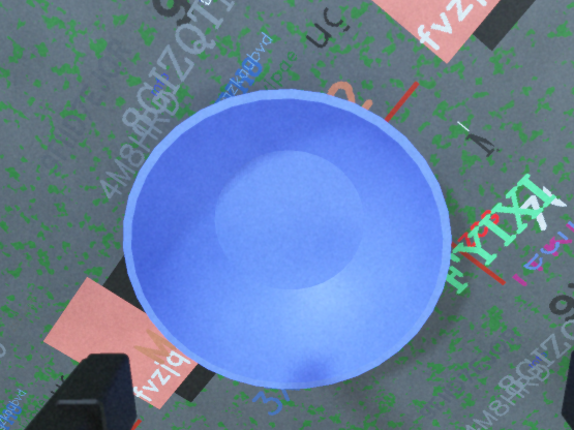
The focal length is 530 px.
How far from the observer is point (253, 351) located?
0.726 ft

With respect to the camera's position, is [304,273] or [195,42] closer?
[195,42]

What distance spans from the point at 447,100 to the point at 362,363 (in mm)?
108

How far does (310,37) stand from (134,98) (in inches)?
2.85

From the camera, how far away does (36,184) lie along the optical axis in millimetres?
226

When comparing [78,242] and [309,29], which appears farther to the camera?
[78,242]

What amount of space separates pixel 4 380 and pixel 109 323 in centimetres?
6.6

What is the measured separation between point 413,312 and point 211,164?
0.317 ft

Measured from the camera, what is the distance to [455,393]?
0.836ft

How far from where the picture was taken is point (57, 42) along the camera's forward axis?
0.673 feet

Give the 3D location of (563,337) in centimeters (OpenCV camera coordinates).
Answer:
(12.7, 5.6, 24.2)

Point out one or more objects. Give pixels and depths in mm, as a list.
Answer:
- bowl (287, 239): 225 mm

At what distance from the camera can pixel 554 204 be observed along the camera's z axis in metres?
0.219

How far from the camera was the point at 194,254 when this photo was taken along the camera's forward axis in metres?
0.222

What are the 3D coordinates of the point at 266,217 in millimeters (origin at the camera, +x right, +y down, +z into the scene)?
(-9, 1, 222)

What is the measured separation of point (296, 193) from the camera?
0.716 feet

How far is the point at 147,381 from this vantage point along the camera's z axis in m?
0.260
